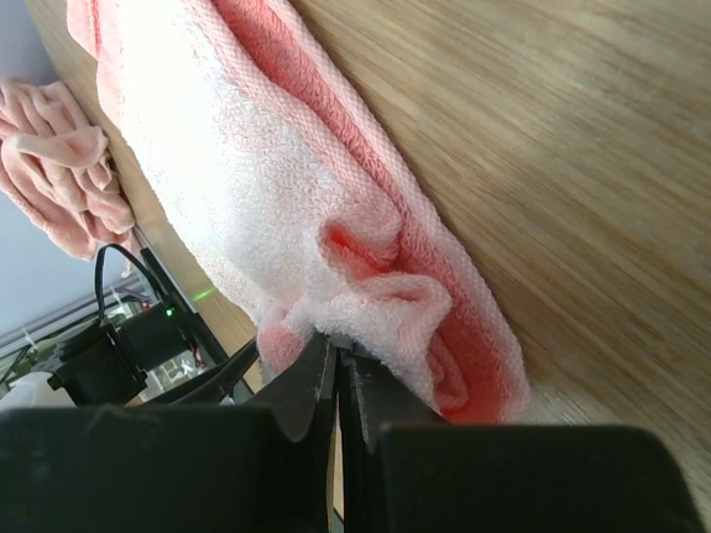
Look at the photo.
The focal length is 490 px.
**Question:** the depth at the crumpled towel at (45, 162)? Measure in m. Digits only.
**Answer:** 0.444

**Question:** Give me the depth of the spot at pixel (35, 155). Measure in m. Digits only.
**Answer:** 0.413

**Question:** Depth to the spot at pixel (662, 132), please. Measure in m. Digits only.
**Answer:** 0.062

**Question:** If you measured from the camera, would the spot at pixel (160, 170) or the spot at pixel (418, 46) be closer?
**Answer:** spot at pixel (418, 46)

